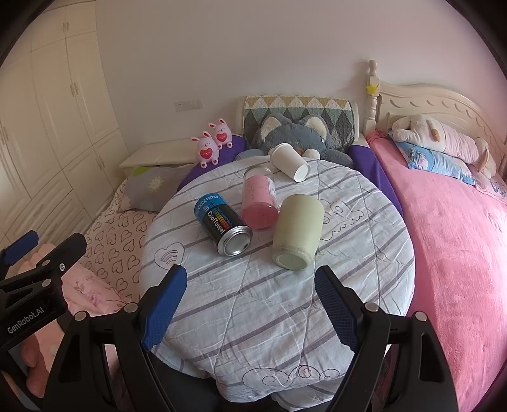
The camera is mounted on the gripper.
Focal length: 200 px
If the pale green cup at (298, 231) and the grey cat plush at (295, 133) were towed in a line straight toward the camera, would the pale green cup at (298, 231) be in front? Yes.
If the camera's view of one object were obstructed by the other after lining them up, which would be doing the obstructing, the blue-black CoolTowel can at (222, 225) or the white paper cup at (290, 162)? The blue-black CoolTowel can.
